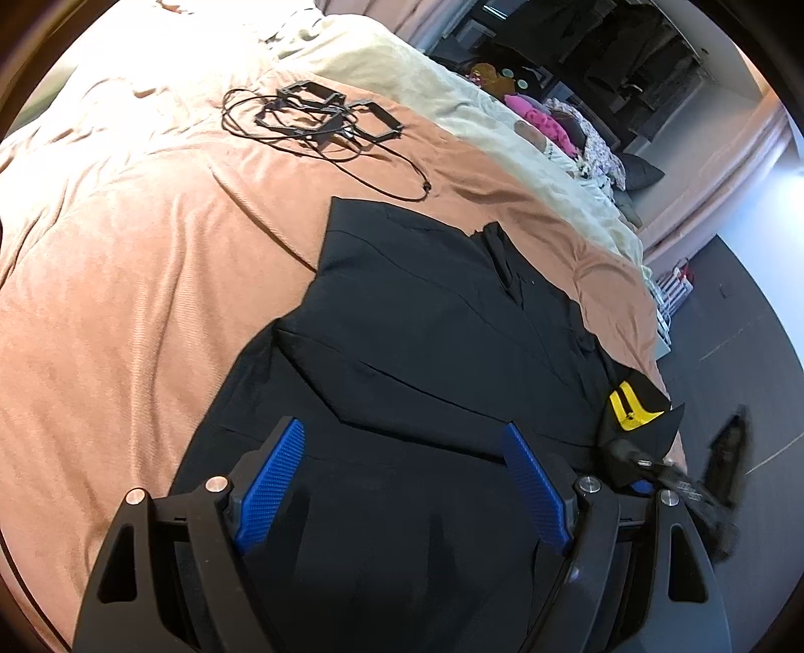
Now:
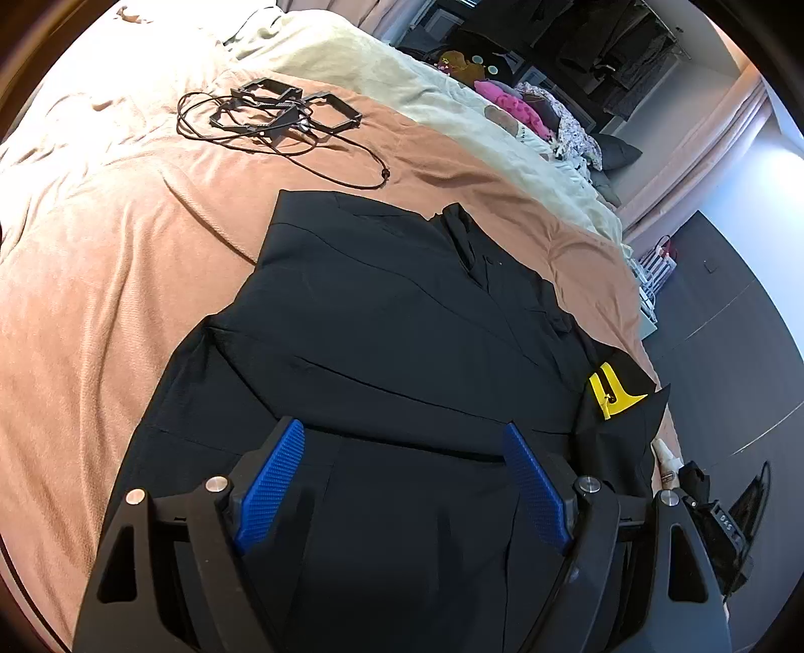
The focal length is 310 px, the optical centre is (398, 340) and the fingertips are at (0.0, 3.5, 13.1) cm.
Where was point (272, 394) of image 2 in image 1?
[337, 398]
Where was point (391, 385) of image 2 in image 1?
[445, 394]
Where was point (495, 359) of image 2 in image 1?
[530, 374]
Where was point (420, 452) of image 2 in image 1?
[467, 457]
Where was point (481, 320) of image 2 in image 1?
[518, 336]
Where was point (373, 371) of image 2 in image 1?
[429, 381]
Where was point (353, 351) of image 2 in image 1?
[411, 360]
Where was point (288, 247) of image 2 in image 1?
[346, 256]
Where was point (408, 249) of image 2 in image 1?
[453, 265]
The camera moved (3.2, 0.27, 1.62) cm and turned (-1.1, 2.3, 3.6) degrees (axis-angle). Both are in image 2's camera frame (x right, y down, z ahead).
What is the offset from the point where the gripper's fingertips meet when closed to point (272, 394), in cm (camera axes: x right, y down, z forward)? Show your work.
Match in image 1: (337, 398)
Lens distortion: too large to triangulate
Depth by eye ≈ 17.2 cm
Right of the camera ≈ -7.5 cm
Down from the camera ≈ 3.3 cm
From the fingertips = (right, down, depth) − fingertips = (-7.5, 3.3, 17.2) − (0.0, 3.5, 13.1) = (-7.5, -0.2, 4.1) cm
If I closed now, would that point be between the fingertips? no
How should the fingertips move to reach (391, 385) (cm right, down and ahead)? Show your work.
Match in image 1: (445, 394)
Lens distortion: small
Without the rotation = (445, 394) rotated by (1.1, -2.3, -3.6) degrees = (435, 385)
Disparity in x = 435 − 391 = 44 px
Pixels from centre = 435 − 398 = 37 px
Depth = (focal length × move right − pixels from centre × move ahead) / disparity = (310 × 3.2 − 37 × 1.62) / 44 = (992 − 59.94) / 44 = 932.06 / 44 = 21.2 cm
Right of the camera = (x − centre x) × depth / focal length = (391 − 398) × 21.2 / 310 = -0.5 cm
Down from the camera = (y − centre y) × depth / focal length = (385 − 340) × 21.2 / 310 = 3.1 cm
From the fingertips = (right, down, depth) − fingertips = (-0.5, 3.1, 21.2) − (0.0, 3.5, 13.1) = (-0.5, -0.4, 8.1) cm
If I closed now, would that point be between the fingertips? no
